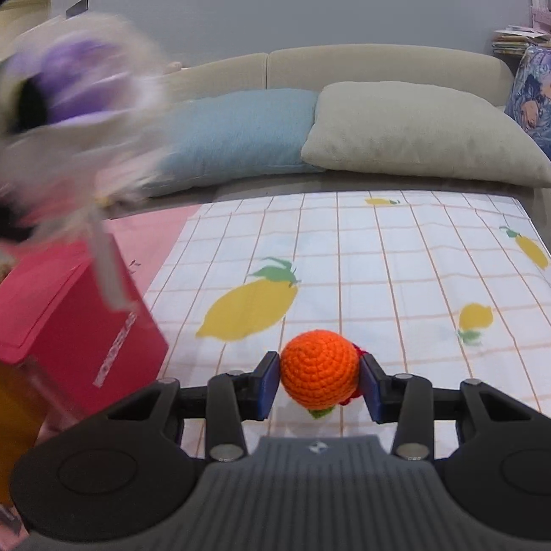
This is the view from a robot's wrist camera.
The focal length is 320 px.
- width (the orange crocheted ball): 4 centimetres
- camera-nearest of the red box and the lemon-print tablecloth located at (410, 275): the red box
